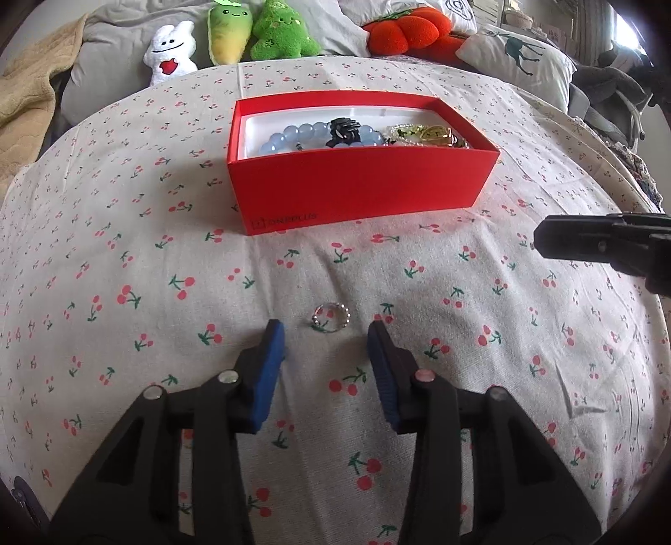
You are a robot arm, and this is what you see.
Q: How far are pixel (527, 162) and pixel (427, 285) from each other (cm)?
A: Approximately 26.8 centimeters.
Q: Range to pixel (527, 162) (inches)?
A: I'd estimate 9.3 inches.
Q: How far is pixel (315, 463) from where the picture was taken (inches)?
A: Its depth is about 3.2 inches.
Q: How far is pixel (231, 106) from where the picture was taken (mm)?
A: About 270 millimeters from the camera.
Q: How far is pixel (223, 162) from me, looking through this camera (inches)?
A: It's about 7.7 inches away.
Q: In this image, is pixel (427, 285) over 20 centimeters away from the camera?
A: No.
